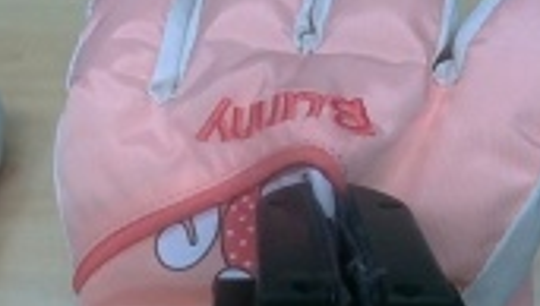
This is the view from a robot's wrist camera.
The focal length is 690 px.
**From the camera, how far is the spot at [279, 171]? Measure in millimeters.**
Roughly 102 millimeters from the viewpoint.

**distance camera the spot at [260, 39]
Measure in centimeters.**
Depth: 11.6 centimeters.

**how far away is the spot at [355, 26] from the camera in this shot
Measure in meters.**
Around 0.115 meters.

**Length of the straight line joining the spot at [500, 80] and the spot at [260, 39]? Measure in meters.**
0.039 meters or so.

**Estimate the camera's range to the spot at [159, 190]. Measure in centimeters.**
Approximately 10.9 centimeters.

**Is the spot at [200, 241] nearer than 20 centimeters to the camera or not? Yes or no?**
Yes

